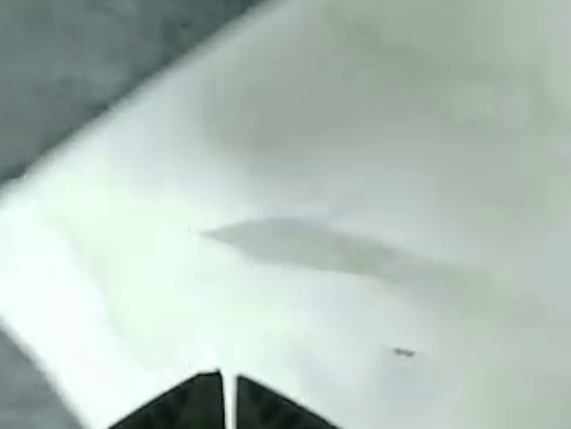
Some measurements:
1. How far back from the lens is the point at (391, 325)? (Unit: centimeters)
18.6 cm
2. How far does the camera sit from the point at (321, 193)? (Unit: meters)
0.185 m
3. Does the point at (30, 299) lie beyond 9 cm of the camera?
yes
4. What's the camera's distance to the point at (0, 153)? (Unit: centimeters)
19.0 cm
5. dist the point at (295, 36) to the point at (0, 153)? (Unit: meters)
0.077 m
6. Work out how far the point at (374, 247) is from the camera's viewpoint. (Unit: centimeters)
18.5 cm
